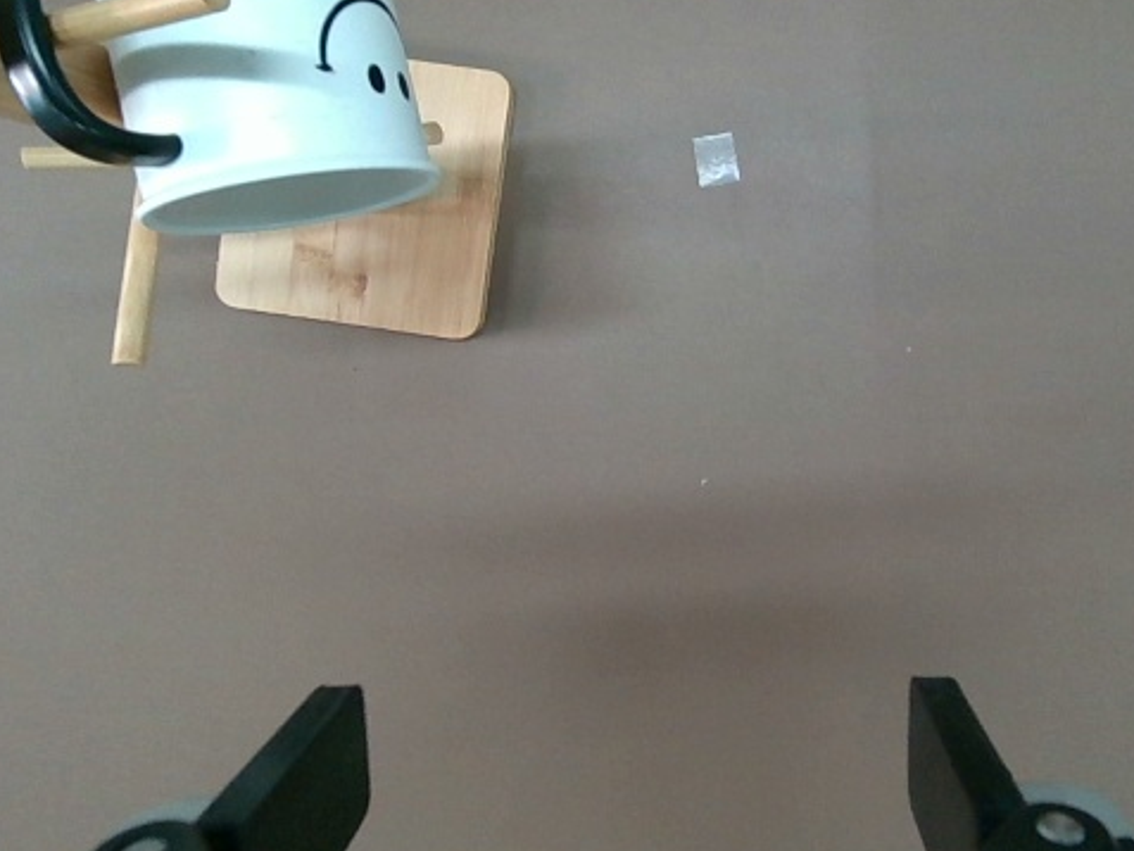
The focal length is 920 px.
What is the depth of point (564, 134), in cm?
54.7
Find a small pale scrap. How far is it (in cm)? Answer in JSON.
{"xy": [719, 167], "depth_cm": 54.7}
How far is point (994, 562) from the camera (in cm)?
55.5
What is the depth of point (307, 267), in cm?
54.5
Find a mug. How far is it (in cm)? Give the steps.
Pixel: (269, 108)
Endpoints: (34, 117), (397, 20)
Apparent span = √((397 - 34)² + (117 - 20)²) = 376 px
Actual span ≈ 10.1 cm
Distance = focal length · actual span / apparent span = 920 · 10.1 / 376 = 24.7 cm
